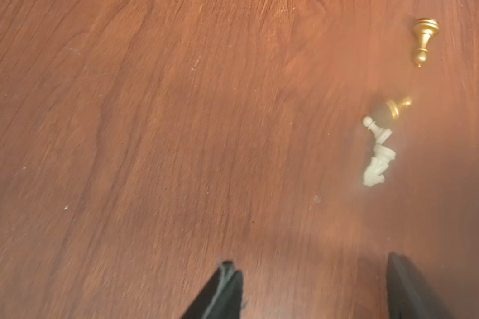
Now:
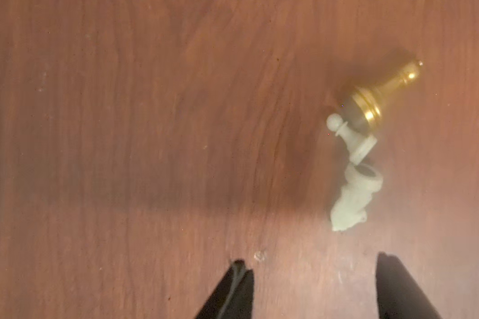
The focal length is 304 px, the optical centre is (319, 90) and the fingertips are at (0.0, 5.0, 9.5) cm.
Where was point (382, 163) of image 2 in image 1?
[391, 151]
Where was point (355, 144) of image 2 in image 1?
[380, 133]
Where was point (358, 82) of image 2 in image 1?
[379, 103]
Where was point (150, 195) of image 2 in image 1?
[251, 146]
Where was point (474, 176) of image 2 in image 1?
[438, 169]
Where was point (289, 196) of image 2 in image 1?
[338, 163]
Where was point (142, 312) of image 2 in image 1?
[232, 230]
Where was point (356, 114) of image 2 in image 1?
[383, 113]
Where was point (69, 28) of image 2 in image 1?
[219, 39]
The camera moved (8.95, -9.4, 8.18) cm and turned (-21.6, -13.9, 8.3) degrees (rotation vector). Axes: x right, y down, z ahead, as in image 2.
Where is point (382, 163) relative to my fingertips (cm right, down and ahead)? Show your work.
Same point in image 1: (391, 151)
Lens distortion: small
Without the rotation = (391, 151) rotated by (21.6, 13.9, -8.3) degrees = (477, 17)
Parallax in y = 17 - 163 = -146 px
Pixels from centre = 17 - 90 = -73 px
Depth = (focal length × move down - pixels from centre × move ahead) / parallax = (304 × (-9.4) - (-73) × 8.18) / (-146) = (-2857.6 - (-597.14)) / (-146) = -2260.46 / (-146) = 15.5 cm
Right of the camera ≈ 3.2 cm
Down from the camera ≈ 3.5 cm
Offset = (right, down, depth) - fingertips = (3.2, 3.5, 15.5) - (0.0, 5.0, 9.5) = (3.2, -1.5, 6.0) cm
Would closing now pinch that exact spot? no
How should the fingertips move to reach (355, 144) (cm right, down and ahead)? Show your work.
Same point in image 1: (380, 133)
Lens distortion: small
Without the rotation = (380, 133) rotated by (21.6, 13.9, -8.3) degrees = (463, -1)
Parallax in y = -1 - 144 = -145 px
Pixels from centre = -1 - 90 = -91 px
Depth = (focal length × move down - pixels from centre × move ahead) / parallax = (304 × (-9.4) - (-91) × 8.18) / (-145) = (-2857.6 - (-744.38)) / (-145) = -2113.22 / (-145) = 14.6 cm
Right of the camera ≈ 1.7 cm
Down from the camera ≈ 2.4 cm
Offset = (right, down, depth) - fingertips = (1.7, 2.4, 14.6) - (0.0, 5.0, 9.5) = (1.7, -2.6, 5.1) cm
Would closing now pinch that exact spot? no
